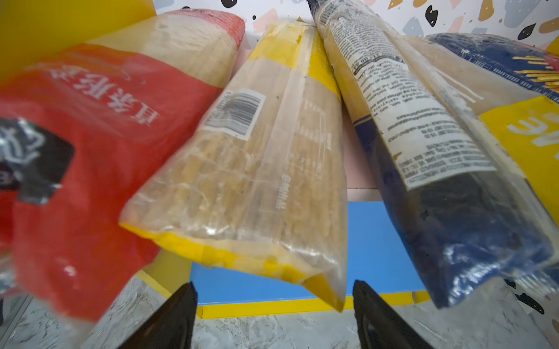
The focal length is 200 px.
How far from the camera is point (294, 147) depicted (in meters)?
0.091

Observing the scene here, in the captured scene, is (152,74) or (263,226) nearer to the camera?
(263,226)

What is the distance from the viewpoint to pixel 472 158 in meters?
0.086

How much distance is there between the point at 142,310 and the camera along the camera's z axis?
40.2cm

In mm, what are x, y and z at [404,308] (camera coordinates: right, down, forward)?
(300, 271, 453)

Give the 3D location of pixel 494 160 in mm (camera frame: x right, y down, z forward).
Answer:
(100, -10, 89)

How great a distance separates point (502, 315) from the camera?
0.463 meters

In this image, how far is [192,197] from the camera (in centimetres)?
6.9

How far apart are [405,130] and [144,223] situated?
0.122m

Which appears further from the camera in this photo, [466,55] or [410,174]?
[466,55]

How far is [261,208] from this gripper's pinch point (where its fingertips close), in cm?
4.8

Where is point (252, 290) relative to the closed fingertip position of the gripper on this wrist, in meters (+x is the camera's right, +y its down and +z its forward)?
(-0.037, 0.111, 0.223)

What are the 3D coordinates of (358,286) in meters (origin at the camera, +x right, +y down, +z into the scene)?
(0.038, 0.044, 0.089)

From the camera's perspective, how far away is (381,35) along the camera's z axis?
14.6 cm

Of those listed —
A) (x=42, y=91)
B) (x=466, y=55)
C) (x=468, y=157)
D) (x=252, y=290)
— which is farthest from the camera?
(x=252, y=290)

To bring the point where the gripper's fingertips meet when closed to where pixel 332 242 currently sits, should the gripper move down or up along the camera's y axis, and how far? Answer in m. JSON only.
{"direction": "up", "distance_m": 0.030}

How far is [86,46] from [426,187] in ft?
0.561

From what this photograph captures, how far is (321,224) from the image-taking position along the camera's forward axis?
7.7 cm

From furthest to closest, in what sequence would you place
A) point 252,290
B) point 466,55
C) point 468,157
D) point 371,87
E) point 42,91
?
point 252,290, point 466,55, point 371,87, point 468,157, point 42,91

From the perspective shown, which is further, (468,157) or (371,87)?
(371,87)

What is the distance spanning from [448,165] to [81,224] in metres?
0.138

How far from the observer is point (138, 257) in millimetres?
72

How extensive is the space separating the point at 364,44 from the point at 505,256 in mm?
140

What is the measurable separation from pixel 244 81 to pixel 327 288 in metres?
0.108

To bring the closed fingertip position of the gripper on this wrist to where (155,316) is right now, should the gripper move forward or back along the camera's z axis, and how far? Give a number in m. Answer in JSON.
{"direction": "back", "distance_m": 0.023}

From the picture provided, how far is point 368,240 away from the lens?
1.280 ft

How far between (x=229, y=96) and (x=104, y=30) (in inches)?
4.38
